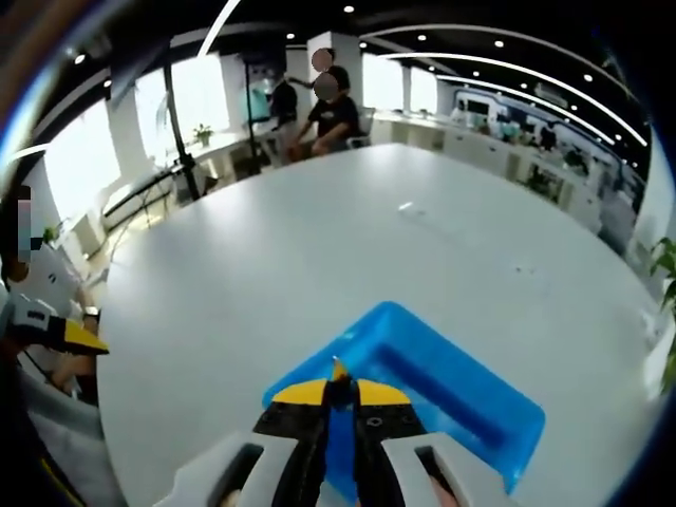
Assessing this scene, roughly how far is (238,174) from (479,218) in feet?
8.47

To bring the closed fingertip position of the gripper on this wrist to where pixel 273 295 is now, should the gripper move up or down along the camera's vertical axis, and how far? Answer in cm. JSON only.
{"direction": "up", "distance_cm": 3.2}

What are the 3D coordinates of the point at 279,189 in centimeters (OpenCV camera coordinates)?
(-14.7, -19.1, 49.7)

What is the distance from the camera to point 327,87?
1.34 meters

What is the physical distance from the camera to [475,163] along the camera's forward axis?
1.78 m

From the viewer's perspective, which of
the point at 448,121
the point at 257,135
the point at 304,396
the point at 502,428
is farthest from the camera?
the point at 448,121

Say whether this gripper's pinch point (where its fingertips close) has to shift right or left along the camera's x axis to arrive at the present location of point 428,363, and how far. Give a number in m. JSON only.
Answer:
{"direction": "right", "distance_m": 0.067}

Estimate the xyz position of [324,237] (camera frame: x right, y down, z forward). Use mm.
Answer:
(-24, -49, 337)

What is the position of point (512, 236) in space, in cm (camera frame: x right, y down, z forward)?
(33.2, -6.5, 33.5)

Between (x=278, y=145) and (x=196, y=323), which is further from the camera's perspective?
(x=278, y=145)

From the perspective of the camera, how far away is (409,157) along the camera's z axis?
0.69 meters

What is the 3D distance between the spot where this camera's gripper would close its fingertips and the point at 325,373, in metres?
0.03

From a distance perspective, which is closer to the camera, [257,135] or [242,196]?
[242,196]

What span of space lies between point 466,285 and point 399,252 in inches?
4.02

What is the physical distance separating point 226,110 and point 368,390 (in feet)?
13.35

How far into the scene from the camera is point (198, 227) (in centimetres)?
39.3

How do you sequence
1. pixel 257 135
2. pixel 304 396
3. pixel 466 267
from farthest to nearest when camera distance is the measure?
pixel 257 135 → pixel 466 267 → pixel 304 396

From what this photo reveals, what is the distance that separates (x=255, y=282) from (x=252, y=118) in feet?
5.48

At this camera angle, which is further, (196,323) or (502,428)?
(196,323)

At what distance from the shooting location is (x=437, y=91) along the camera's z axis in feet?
12.00

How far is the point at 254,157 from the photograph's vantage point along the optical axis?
1519 millimetres

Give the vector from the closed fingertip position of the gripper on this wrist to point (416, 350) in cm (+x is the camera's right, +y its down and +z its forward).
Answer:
(5.7, 0.3, 4.0)

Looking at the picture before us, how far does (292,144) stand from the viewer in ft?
5.98

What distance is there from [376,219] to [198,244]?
32.3cm

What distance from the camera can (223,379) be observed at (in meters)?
0.17

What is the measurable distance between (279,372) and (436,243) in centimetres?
27.7

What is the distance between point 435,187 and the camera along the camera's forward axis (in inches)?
19.07
